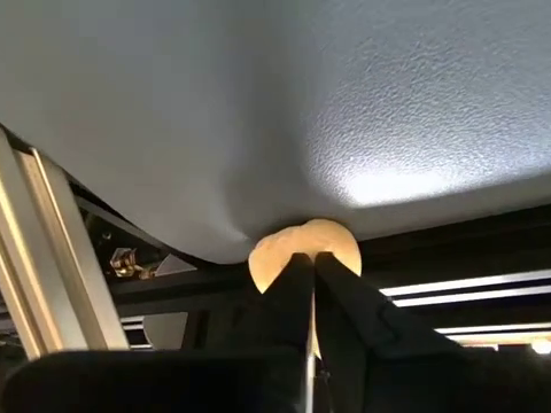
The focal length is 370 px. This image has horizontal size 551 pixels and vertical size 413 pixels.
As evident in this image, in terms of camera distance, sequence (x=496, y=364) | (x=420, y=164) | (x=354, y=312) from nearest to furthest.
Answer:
(x=496, y=364) < (x=354, y=312) < (x=420, y=164)

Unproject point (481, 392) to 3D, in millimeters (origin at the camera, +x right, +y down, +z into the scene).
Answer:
(20, 18, 36)

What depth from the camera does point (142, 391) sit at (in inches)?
1.46

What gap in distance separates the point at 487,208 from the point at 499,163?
23 millimetres

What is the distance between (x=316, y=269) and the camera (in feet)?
0.318

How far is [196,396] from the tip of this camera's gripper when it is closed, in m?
0.075

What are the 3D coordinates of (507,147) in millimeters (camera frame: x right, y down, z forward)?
(58, -15, 91)

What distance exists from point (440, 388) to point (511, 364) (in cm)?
1.1

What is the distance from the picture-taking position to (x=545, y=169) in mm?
96

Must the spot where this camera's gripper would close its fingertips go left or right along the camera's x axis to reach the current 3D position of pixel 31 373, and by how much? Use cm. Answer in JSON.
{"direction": "left", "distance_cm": 3.7}

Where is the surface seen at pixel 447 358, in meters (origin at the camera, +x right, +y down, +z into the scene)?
(0.019, 0.017, 0.042)

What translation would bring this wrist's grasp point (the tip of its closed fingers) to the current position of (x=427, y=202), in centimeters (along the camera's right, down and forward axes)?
(3.5, -2.0, 0.6)

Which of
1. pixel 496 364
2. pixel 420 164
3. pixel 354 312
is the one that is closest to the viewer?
pixel 496 364

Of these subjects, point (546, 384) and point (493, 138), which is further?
point (493, 138)

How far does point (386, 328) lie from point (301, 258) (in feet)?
0.121

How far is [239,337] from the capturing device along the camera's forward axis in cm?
6.1

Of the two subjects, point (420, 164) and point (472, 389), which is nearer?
point (472, 389)

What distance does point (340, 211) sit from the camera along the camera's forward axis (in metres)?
0.125

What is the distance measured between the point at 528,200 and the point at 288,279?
0.078m

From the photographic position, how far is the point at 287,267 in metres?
0.092

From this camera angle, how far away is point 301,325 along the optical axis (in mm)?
64

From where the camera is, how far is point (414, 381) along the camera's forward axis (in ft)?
0.163

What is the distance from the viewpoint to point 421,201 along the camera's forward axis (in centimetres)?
11.5
